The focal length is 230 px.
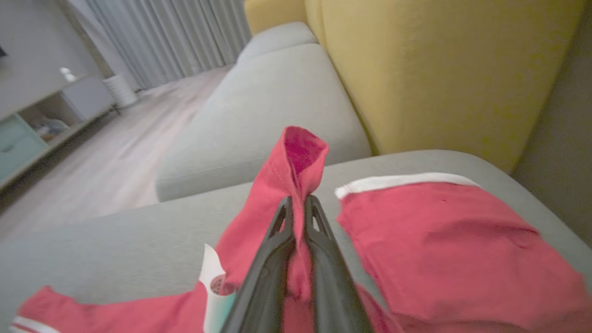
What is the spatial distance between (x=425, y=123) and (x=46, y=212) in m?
2.003

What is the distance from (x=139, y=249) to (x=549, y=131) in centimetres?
74.9

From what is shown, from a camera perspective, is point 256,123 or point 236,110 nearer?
point 256,123

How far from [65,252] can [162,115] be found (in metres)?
2.121

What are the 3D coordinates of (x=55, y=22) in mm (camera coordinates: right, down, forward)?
(-2588, -1742, 2251)

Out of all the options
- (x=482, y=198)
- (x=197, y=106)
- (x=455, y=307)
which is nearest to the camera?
(x=455, y=307)

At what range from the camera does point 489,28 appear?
318mm

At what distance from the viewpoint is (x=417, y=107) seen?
0.412 m

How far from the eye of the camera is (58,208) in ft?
4.309

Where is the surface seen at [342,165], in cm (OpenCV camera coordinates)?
(7.8, -3.3, 38.8)

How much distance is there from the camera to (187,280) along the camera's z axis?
259mm

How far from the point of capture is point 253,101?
2.285 feet

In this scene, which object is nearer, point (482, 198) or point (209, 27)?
point (482, 198)

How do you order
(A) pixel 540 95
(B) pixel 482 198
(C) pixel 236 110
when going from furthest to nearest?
(C) pixel 236 110, (A) pixel 540 95, (B) pixel 482 198

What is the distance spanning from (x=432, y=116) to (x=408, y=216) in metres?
0.289

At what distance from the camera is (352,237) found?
9.27 inches

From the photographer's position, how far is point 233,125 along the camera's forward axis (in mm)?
609

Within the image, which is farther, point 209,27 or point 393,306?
point 209,27

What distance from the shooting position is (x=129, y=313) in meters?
0.220

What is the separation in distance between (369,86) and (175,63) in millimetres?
3623

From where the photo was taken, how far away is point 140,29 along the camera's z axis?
2.942 meters

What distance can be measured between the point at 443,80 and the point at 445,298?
1.166ft

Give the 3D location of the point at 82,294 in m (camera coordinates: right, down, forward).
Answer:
(-0.275, 0.142, 0.280)
